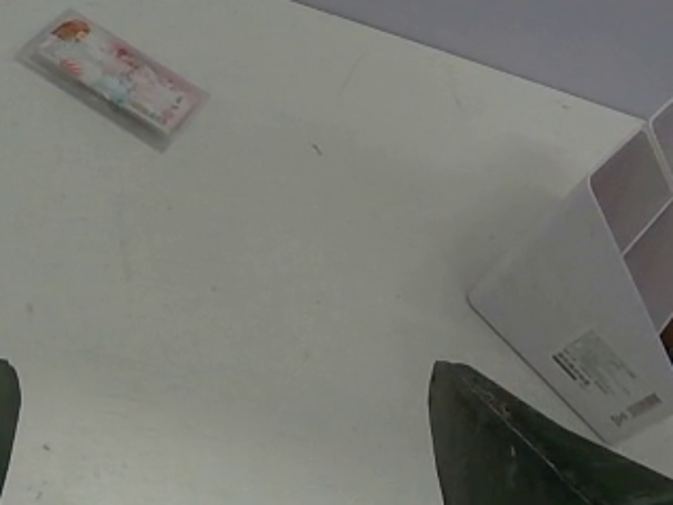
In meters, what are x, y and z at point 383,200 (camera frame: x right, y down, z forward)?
(0.033, -0.038, 0.625)

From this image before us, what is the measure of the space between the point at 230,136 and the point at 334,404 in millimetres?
210

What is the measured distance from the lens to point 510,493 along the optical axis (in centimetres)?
10.4

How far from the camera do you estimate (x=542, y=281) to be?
1.814ft

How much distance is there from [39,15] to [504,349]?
402 mm

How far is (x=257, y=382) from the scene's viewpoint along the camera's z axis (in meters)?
0.483

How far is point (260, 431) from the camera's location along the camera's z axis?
0.466 meters

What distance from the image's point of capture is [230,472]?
0.442 m

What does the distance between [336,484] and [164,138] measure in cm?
25.7

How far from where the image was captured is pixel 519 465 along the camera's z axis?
3.95 inches

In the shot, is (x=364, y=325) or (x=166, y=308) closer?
(x=166, y=308)

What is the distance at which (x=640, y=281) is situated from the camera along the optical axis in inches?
21.96

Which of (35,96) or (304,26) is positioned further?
(304,26)

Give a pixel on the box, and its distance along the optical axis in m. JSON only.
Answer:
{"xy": [565, 325], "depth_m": 0.556}

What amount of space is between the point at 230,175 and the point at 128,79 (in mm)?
95

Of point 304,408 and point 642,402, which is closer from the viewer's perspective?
point 304,408

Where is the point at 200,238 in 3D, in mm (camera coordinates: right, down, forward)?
(-87, -9, 526)

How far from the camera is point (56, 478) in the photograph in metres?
0.397
